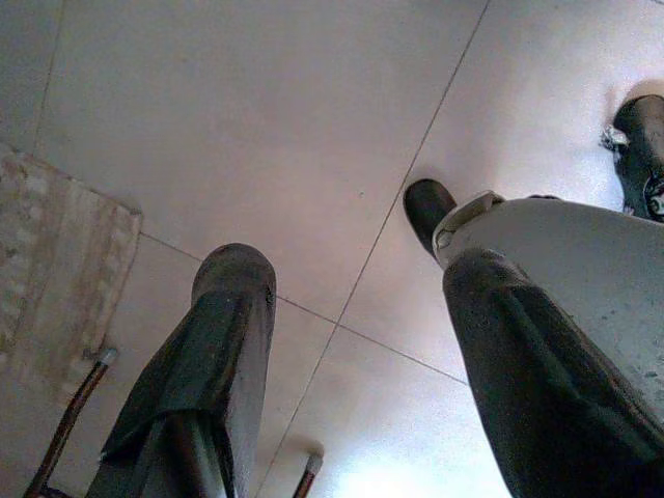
Compare the depth of point [508, 47] and the woven mat located at [51, 271]; which is closer to the camera?
1) point [508, 47] 2) the woven mat located at [51, 271]
Answer: 1
Depth comparison between point [234, 369] and point [35, 240]: which is farther?
1) point [234, 369] 2) point [35, 240]
Answer: 2
How much distance separates the camera from point [423, 114]?
1) 133 centimeters 2) 204 centimeters 3) 57 centimeters 4) 87 centimeters
Answer: 3
Estimate how far point [508, 47] lies from the woven mat located at [51, 271] in the physical scene.
1) 78 centimeters 2) 54 centimeters
Answer: 1
I'm wondering how far point [35, 240] is from point [341, 190].
1) 52 centimeters 2) 105 centimeters
Answer: 1
